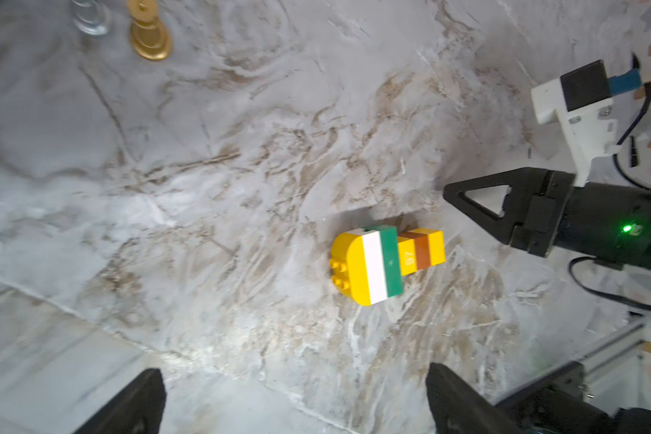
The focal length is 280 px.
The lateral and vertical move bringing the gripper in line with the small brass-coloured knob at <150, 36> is 10.3 cm to the left and 10.7 cm up.
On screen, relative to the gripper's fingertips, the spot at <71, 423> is lower.
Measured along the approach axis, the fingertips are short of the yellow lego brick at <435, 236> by 19.3 cm.
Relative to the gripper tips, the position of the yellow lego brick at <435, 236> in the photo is higher.
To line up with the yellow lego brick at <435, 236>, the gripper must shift right.
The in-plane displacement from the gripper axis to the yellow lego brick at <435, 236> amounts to 14.6 cm to the right and 5.8 cm down.
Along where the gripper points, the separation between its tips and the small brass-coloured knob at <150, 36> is 17.3 cm.
